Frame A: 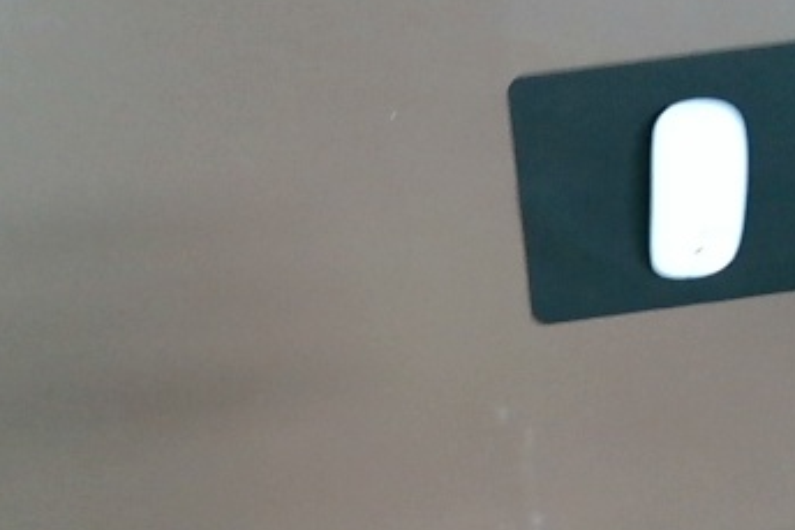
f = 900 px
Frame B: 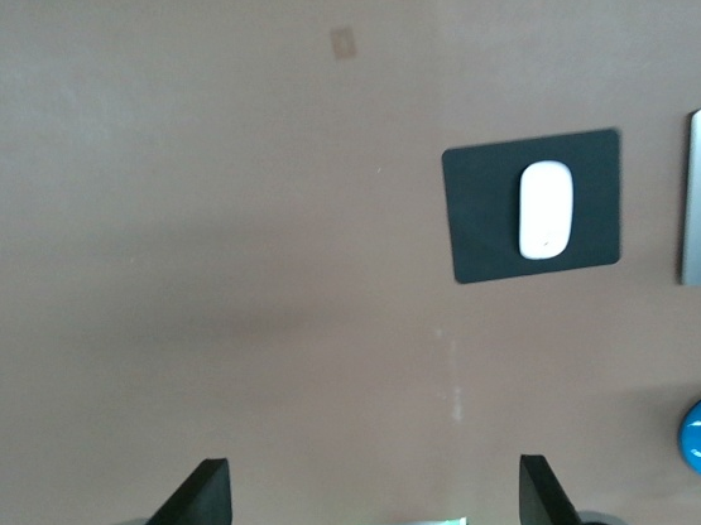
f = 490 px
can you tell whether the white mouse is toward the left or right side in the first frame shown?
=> right
